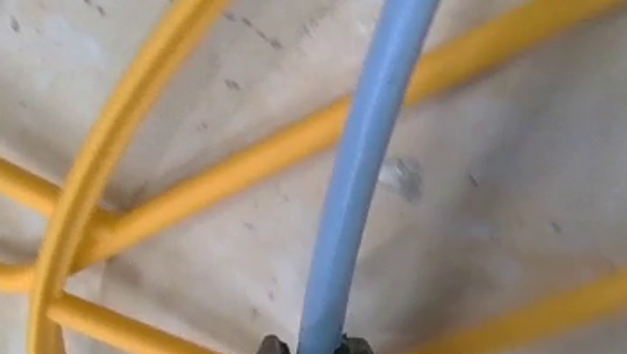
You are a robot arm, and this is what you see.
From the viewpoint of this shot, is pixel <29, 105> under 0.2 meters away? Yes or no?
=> yes
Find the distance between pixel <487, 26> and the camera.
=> 0.124 meters
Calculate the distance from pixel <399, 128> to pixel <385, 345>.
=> 0.046 meters
